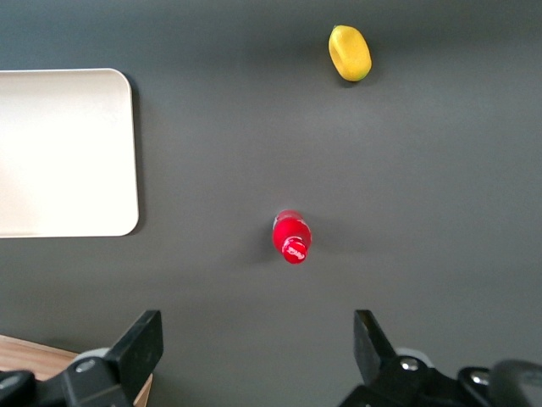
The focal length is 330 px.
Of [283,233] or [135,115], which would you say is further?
[135,115]

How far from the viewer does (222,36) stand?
514 millimetres

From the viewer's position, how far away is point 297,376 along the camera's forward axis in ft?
1.858

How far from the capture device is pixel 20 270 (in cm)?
54.8

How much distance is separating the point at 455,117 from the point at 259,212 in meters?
0.354

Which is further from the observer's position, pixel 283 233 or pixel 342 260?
pixel 342 260

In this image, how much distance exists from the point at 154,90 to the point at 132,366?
0.494 metres

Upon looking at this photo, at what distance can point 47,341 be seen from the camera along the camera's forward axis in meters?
0.560

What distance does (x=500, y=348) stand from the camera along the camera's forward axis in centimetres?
56.3

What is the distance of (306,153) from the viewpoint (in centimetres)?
53.0

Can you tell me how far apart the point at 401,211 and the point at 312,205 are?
14.8cm

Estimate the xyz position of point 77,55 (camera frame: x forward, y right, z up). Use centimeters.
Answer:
(51.5, -31.5, 23.7)

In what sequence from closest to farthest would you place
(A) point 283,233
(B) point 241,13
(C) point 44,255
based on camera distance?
(A) point 283,233, (B) point 241,13, (C) point 44,255

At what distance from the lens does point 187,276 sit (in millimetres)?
549

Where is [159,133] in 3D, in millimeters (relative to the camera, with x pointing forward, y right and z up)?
(527, -187, 114)

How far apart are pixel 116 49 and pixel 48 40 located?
4.25 inches

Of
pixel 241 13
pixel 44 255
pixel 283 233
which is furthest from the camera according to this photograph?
pixel 44 255

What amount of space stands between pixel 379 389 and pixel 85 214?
572 mm

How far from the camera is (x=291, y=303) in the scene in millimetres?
554

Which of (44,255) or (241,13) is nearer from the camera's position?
(241,13)

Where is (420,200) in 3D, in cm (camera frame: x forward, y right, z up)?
(53.8, 24.1, 0.6)

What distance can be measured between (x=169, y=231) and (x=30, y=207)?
0.769 ft

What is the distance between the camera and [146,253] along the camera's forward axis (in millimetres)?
545
